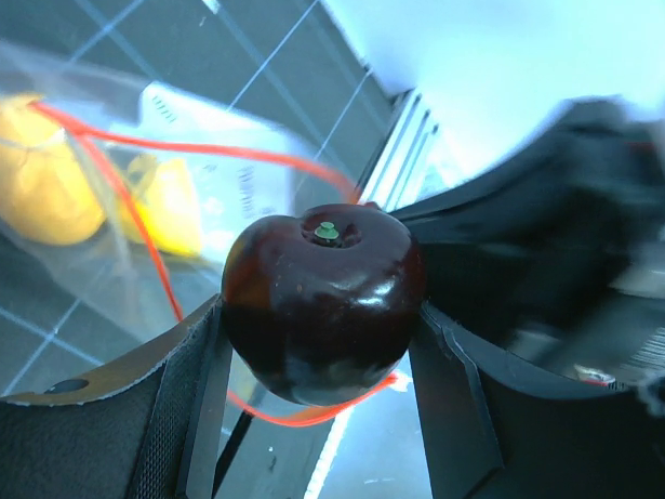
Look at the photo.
Let me know the depth of the point at (372, 314).
Around 11.0 centimeters.
How far is the point at (604, 302) from me, looking through this camera?
Approximately 11.0 centimeters.
Could you check if the point at (254, 118) is closer to the camera than 20 centimeters?
no
how far away is the point at (304, 462) from the camera in this shot
Approximately 43.9 centimeters.
What's the distance from my viewpoint to the point at (656, 81)?
Roughly 46.7 centimeters.
Please estimate how far the point at (221, 20) lies from the point at (254, 118).
Around 9.2 centimeters, point to point.
How long would a straight line from the point at (372, 314) to the point at (604, 302) be?
Somewhere around 6.1 centimeters.
